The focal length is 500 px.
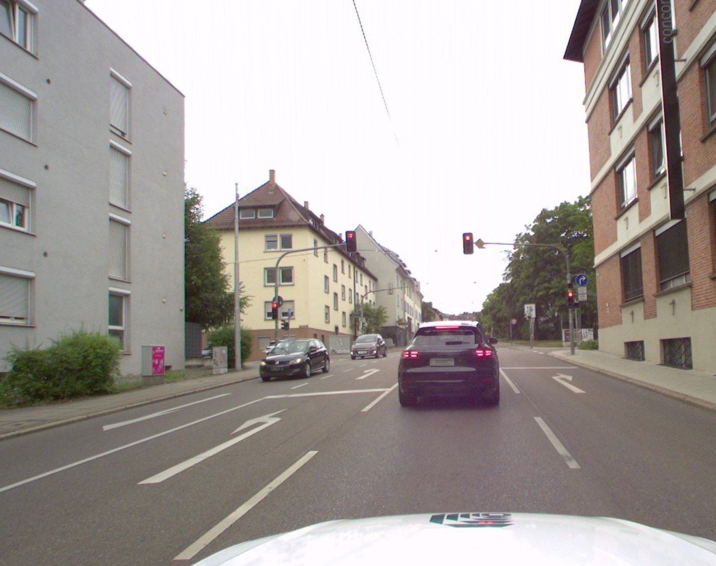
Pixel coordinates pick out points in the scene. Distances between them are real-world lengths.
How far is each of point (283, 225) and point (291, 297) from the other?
6119 mm

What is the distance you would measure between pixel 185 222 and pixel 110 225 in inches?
257

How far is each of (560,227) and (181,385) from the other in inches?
1461

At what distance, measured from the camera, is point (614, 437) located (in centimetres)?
601

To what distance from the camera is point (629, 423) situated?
22.2 ft

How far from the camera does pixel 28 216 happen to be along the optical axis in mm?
17718

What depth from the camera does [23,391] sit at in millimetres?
13916

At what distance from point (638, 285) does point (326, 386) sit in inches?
483

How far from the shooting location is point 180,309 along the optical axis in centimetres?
2463

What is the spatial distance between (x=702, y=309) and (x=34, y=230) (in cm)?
1978

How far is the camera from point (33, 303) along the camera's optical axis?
17.4 m

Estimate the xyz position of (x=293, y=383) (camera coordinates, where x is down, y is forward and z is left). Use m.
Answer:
(3.21, 16.48, 1.90)

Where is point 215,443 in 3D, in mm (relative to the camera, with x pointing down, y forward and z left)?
(2308, 7627, 1975)

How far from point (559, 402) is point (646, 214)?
10.5m

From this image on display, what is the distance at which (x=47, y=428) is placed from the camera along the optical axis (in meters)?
11.1

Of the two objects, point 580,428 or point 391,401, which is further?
point 391,401

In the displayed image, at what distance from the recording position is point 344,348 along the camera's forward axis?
44.8 meters

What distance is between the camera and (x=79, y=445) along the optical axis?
8775mm

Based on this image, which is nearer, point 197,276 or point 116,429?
point 116,429

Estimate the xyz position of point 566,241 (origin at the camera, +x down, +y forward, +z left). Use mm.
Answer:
(-4000, 44416, -19752)

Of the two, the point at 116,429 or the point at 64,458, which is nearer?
the point at 64,458

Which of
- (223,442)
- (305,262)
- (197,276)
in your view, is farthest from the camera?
(305,262)

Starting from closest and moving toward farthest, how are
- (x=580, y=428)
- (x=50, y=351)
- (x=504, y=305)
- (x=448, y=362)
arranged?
(x=580, y=428) → (x=448, y=362) → (x=50, y=351) → (x=504, y=305)
